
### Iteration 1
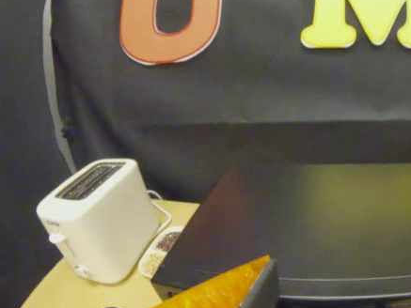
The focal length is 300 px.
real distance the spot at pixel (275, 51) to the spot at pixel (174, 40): 233 mm
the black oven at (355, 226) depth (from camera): 221 mm
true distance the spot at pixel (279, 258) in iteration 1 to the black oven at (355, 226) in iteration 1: 73 mm

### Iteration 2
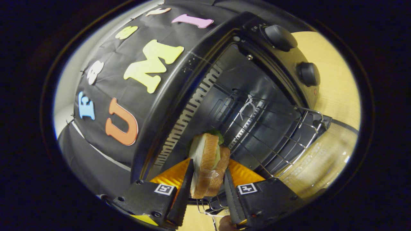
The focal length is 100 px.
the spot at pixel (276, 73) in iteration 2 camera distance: 80 mm
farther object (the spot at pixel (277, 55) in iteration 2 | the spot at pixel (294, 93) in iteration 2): the spot at pixel (294, 93) in iteration 2
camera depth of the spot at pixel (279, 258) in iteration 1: 209 mm
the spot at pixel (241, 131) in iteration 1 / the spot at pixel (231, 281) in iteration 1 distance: 523 mm
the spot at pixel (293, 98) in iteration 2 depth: 102 mm
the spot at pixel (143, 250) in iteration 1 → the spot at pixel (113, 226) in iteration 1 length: 95 mm
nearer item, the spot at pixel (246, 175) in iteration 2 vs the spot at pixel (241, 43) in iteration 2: the spot at pixel (241, 43) in iteration 2
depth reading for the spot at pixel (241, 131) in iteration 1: 630 mm
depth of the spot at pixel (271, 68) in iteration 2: 77 mm
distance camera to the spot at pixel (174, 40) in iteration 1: 629 mm
